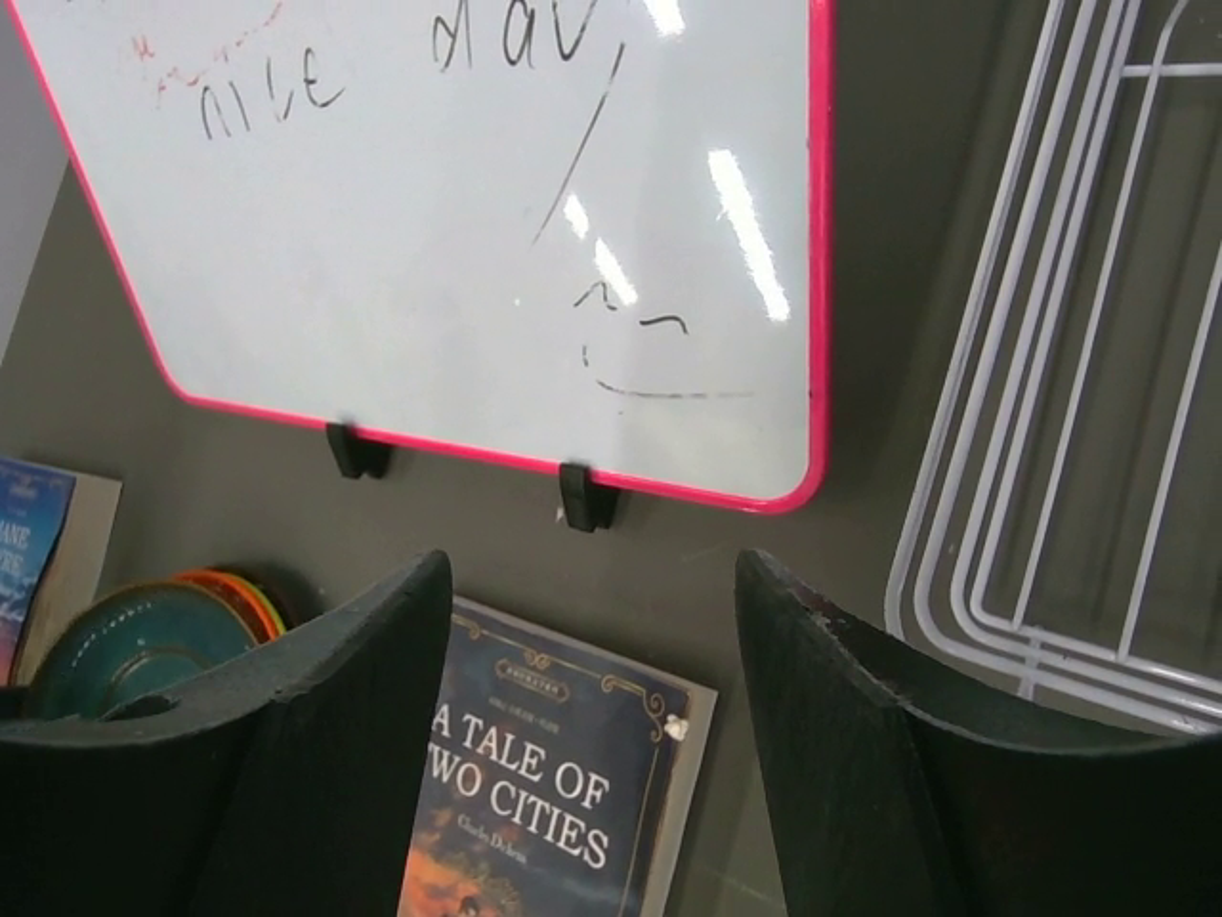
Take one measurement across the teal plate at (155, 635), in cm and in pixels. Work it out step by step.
Physical size ≈ 11.5 cm
Edge pixels: (29, 689), (223, 603)
Size in the image = √((223 − 29)² + (689 − 603)²) = 212 px
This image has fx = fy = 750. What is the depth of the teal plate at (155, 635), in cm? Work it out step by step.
Distance = focal length × physical size / size in the image = 750 × 11.5 / 212 = 40.7 cm
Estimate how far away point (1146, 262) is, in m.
0.253
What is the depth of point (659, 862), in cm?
27.3
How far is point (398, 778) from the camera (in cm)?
11.1
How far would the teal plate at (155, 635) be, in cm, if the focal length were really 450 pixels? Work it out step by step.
Distance = focal length × physical size / size in the image = 450 × 11.5 / 212 = 24.4 cm
